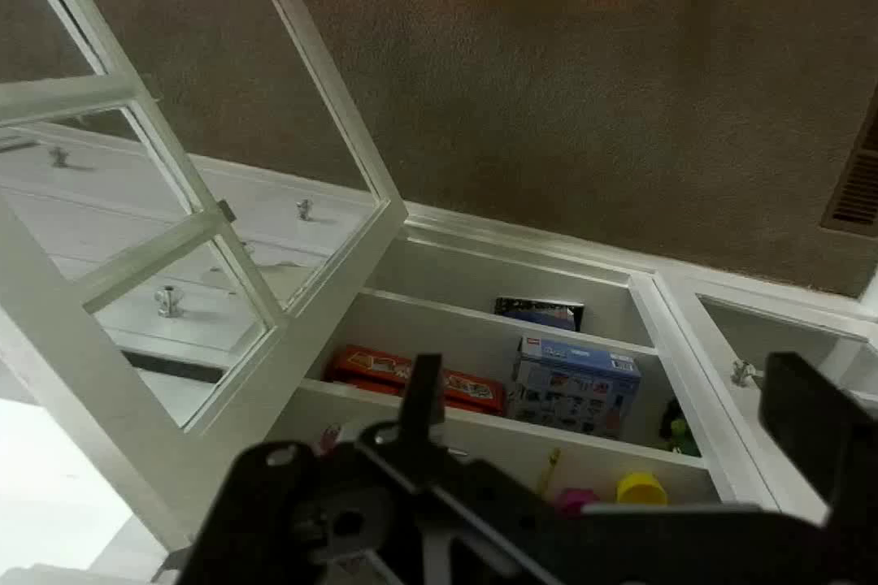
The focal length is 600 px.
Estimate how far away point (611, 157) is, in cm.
127.5
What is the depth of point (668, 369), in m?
0.894
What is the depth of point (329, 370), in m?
0.976
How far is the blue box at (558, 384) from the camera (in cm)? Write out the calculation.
Real size ≈ 19.9 cm
Opposite edges: (513, 375), (633, 400)
Size in pixels = √((633 − 513)² + (400 − 375)²) = 123 px
Distance = focal length × real size ÷ size in pixels = 600 × 19.9 ÷ 123 = 97.1 cm
